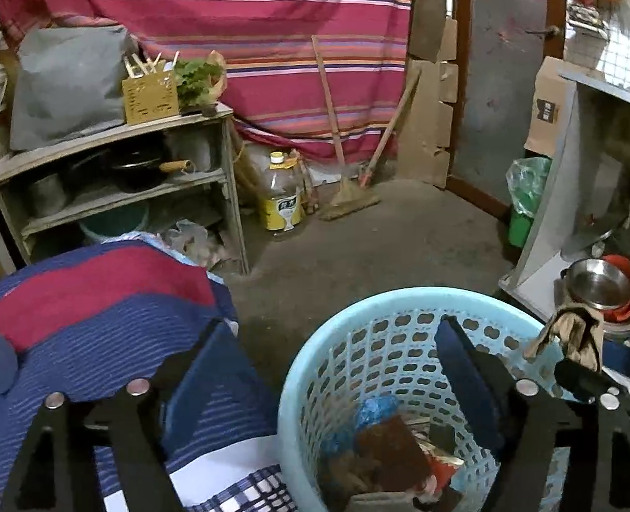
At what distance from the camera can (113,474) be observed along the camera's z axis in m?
0.141

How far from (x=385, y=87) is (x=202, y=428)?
5.264 feet

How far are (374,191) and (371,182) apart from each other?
83 mm

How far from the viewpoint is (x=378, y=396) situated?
1.099 ft

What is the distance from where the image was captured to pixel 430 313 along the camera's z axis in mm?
283

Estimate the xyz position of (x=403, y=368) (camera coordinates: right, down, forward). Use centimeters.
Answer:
(9.4, 12.3, 32.1)

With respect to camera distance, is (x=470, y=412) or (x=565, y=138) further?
(x=565, y=138)

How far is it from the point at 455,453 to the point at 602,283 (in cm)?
69.8

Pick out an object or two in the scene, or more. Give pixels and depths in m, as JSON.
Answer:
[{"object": "light-blue plastic basket", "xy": [409, 297], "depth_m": 0.272}, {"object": "oil bottle", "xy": [282, 201], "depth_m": 1.172}, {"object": "wooden shelf", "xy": [103, 203], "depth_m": 0.787}]

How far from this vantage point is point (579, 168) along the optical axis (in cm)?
67.4

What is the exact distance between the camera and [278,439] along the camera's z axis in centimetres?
16.4

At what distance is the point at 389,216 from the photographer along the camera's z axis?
4.652 feet

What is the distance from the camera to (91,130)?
0.683 m

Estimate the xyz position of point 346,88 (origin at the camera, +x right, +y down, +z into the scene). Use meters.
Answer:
(0.136, -0.766, 1.325)

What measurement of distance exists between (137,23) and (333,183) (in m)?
1.119

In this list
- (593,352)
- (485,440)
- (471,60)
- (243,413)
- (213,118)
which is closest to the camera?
(485,440)

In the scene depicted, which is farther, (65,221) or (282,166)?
(282,166)

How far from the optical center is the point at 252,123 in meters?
1.227
